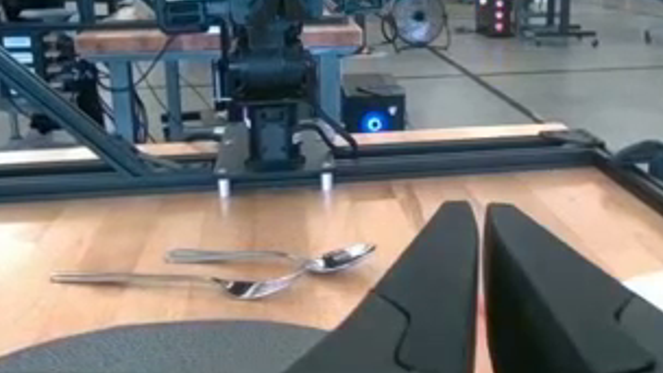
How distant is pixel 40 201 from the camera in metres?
0.77

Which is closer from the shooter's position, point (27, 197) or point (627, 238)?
point (627, 238)

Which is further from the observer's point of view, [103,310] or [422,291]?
[103,310]

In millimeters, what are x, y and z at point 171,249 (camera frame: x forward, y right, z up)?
(636, -136, -53)

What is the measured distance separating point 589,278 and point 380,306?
0.02m

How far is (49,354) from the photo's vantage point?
482mm

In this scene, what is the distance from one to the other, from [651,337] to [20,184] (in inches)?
31.09

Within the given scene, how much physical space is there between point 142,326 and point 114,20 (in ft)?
5.96

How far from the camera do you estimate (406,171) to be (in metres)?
0.78

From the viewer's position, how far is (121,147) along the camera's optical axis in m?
0.79

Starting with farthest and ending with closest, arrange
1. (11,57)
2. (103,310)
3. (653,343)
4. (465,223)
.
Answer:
(11,57) > (103,310) > (465,223) > (653,343)

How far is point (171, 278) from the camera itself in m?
0.59

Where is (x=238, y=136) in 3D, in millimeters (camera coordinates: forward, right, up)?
(824, -104, 59)

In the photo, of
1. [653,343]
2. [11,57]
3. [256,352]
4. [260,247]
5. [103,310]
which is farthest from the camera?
[11,57]

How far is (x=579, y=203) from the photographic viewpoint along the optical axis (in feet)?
2.25

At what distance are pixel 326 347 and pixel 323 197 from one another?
2.200ft

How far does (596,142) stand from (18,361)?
0.64 meters

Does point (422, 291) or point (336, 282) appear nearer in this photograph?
point (422, 291)

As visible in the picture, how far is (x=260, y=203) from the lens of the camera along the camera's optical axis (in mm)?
726

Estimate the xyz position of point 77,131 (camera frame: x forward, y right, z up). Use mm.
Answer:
(774, -264, 59)

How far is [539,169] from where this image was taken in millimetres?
796

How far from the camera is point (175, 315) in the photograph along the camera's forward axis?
0.53 m

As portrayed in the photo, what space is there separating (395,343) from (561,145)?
2.654 feet
